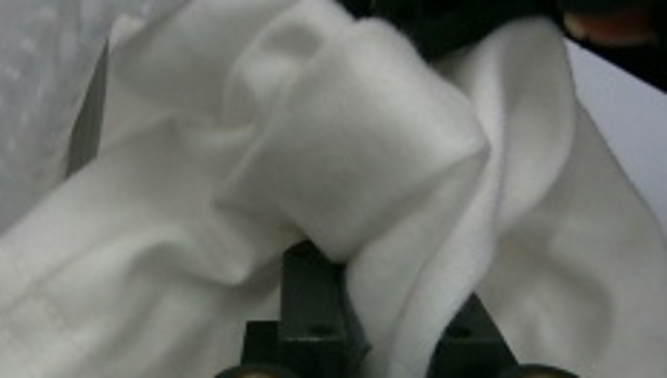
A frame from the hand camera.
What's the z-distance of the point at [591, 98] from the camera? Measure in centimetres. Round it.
39 centimeters.
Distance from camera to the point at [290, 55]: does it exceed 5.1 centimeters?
Yes.
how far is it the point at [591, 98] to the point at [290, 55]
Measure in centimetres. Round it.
34 centimeters.
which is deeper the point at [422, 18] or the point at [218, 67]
The point at [422, 18].
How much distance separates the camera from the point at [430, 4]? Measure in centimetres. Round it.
12 centimeters.
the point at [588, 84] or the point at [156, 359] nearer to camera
The point at [156, 359].
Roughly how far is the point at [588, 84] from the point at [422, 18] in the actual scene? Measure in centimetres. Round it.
31 centimeters.
